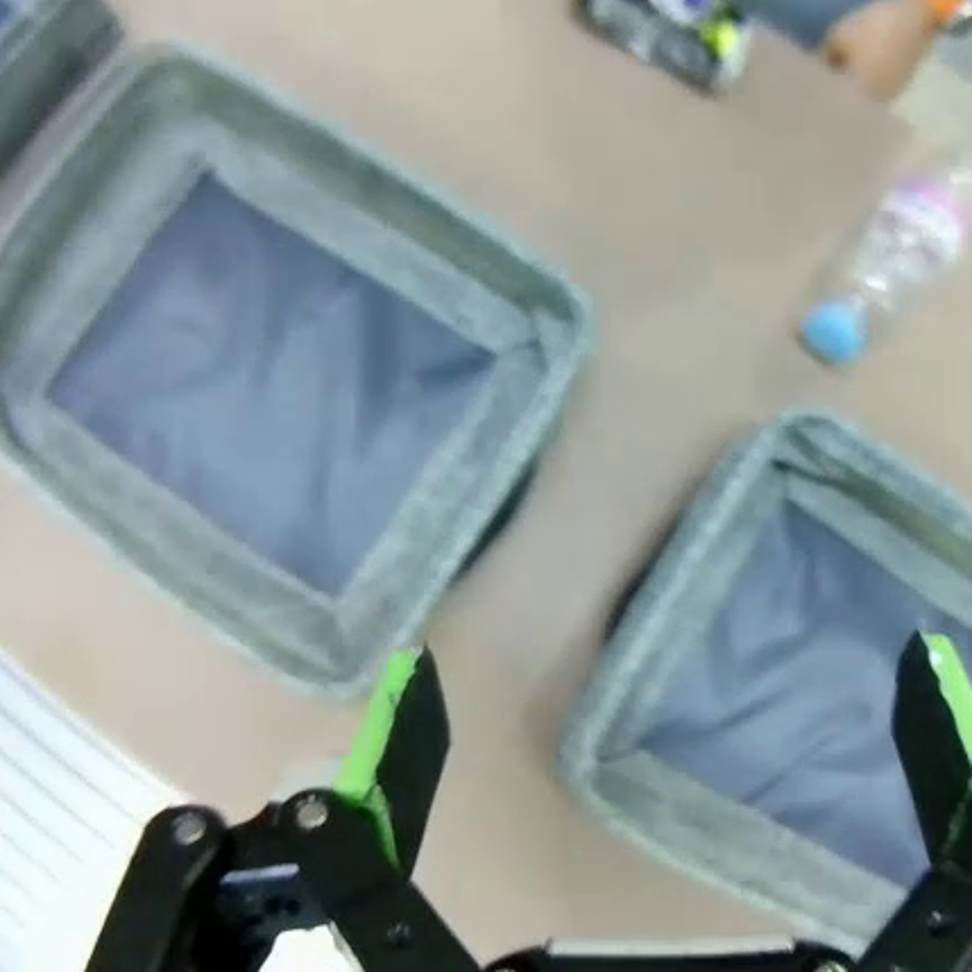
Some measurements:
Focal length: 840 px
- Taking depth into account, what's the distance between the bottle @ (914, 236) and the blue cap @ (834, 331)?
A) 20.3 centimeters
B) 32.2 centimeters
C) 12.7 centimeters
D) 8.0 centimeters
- D
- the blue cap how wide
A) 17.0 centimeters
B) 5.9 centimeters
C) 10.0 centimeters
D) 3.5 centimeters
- D
